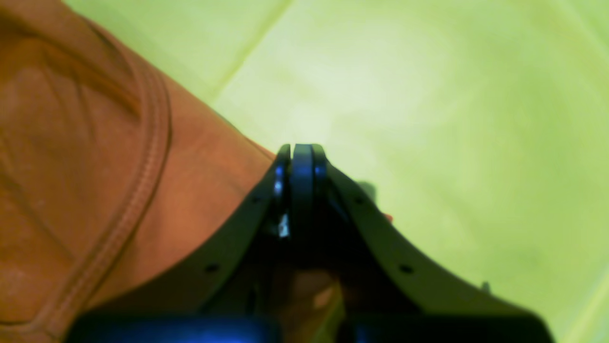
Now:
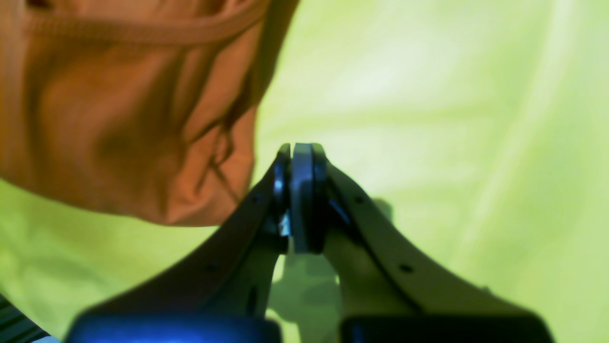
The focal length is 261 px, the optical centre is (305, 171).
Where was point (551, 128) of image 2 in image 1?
out of view
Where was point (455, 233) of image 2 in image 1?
out of view
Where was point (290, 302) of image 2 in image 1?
out of view
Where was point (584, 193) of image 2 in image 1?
out of view
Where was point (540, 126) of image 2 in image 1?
out of view
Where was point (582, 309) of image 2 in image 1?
out of view
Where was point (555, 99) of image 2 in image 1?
out of view
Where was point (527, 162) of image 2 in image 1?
out of view
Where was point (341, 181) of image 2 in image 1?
on the gripper
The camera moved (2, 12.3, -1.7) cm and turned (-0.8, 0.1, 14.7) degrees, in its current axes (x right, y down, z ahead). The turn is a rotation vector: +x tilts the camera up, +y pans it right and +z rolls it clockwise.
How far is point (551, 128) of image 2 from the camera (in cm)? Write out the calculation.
Same point in image 1: out of view, so can't triangulate
Depth ≈ 17.4 cm
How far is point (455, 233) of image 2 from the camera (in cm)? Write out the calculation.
Same point in image 1: out of view, so can't triangulate
Depth ≈ 17.0 cm
